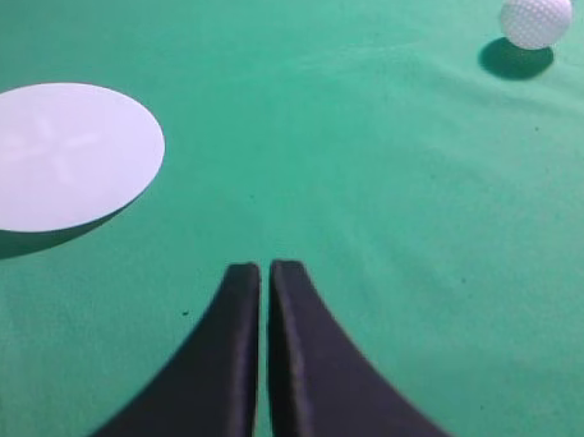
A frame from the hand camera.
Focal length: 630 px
**From the tips of the fingers, how far is it to the white round plate seen at (49, 156)? Report lengths in cm. Format: JSON**
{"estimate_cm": 24.4}

**As seen by the hand camera, should the hand move up or down to line up on the ball seen at (538, 12)? Format: JSON**
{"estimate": "up"}

**Work out how far the gripper fingertips are from the green table cloth seen at (464, 185). Report lengths in cm. Format: JSON**
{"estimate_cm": 21.3}

**Sideways adjustment for the ball seen at (538, 12)? Report lengths in cm. Format: JSON Use signs: + is right.**
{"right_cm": 16.0}

